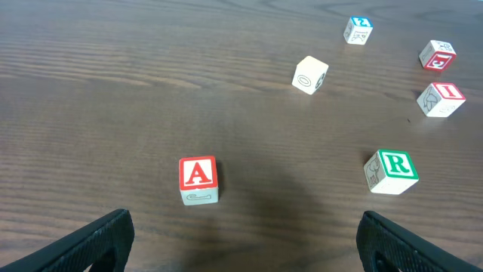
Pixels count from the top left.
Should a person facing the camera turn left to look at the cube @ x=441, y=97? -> yes
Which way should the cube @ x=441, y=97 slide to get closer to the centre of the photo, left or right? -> left
